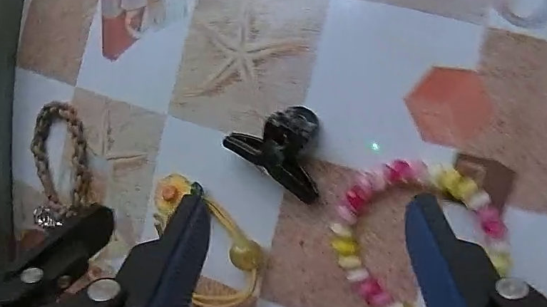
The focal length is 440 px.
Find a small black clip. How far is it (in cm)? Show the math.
Position in the image: (287, 130)
Edge pixels: (267, 173), (311, 111)
Size in pixels = sqrt((311 - 267)^2 + (173 - 111)^2) = 76 px
Real size: about 3.0 cm
Distance from the camera = focal length * real size / size in pixels = 440 * 3.0 / 76 = 17.4 cm
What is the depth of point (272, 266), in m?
0.175
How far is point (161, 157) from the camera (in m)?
0.195
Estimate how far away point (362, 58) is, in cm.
17.4
